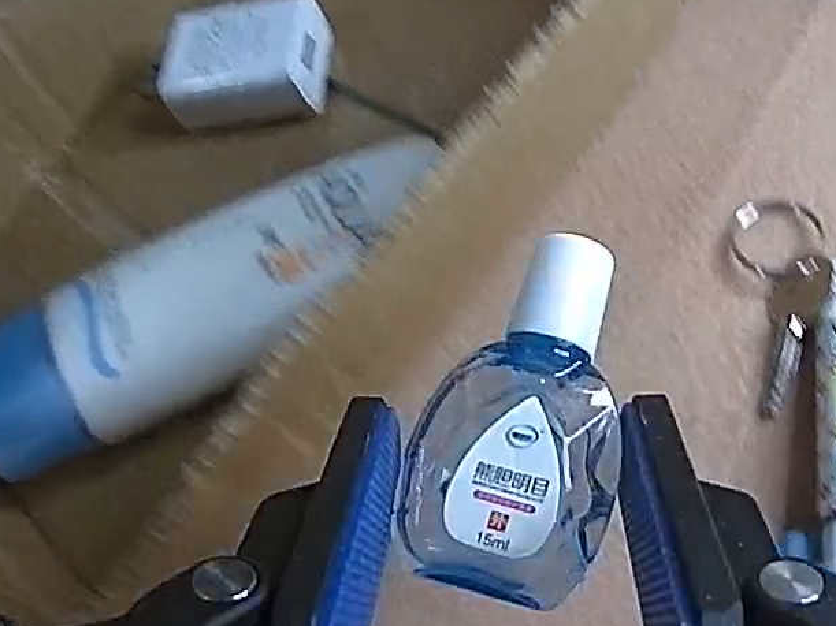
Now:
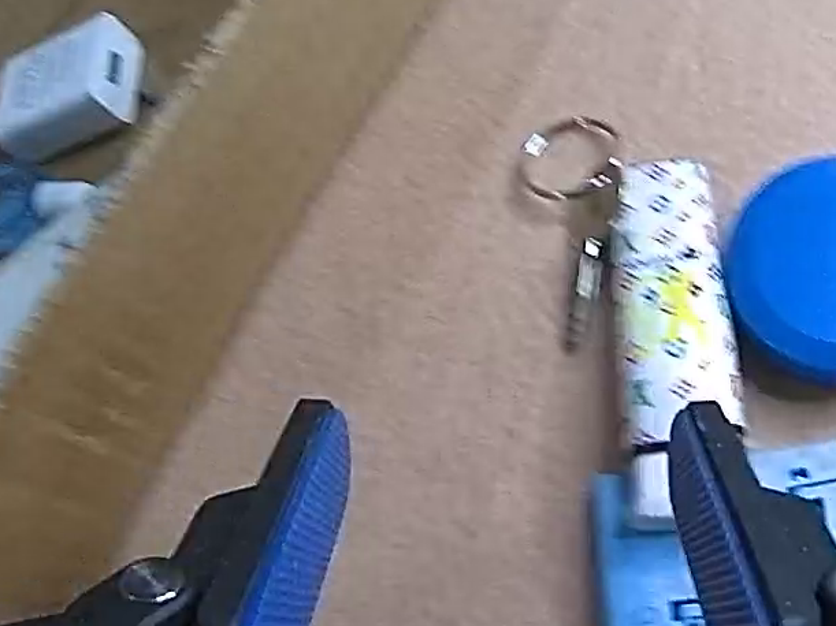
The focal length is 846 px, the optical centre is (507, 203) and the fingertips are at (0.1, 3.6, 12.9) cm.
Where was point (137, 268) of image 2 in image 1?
[397, 287]
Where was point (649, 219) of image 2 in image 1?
out of view
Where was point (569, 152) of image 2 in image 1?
[775, 231]
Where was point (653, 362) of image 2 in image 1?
out of view
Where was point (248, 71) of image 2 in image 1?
[531, 110]
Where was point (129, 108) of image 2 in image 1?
[319, 96]
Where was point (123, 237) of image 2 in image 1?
[401, 257]
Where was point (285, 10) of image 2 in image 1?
[570, 54]
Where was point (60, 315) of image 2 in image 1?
[329, 326]
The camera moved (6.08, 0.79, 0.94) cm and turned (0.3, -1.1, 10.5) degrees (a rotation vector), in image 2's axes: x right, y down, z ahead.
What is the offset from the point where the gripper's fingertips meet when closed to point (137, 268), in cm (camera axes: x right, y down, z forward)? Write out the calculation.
In image 1: (397, 287)
Lens distortion: too large to triangulate
Depth ≈ 16.3 cm
Right of the camera ≈ -7.7 cm
Down from the camera ≈ 1.3 cm
From the fingertips = (right, down, depth) − fingertips = (-7.7, 1.3, 16.3) − (0.1, 3.6, 12.9) = (-7.8, -2.3, 3.4) cm
Between the fingers? no
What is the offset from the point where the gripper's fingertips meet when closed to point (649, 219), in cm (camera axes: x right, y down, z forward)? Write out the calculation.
In image 1: out of view, so can't triangulate
Depth ≈ 18.1 cm
Right of the camera = (x − centre x) × depth / focal length = (649 − 507) × 18.1 / 846 = 3.0 cm
Down from the camera = (y − centre y) × depth / focal length = (219 − 203) × 18.1 / 846 = 0.3 cm
From the fingertips = (right, down, depth) − fingertips = (3.0, 0.3, 18.1) − (0.1, 3.6, 12.9) = (2.9, -3.3, 5.2) cm
Between the fingers? no
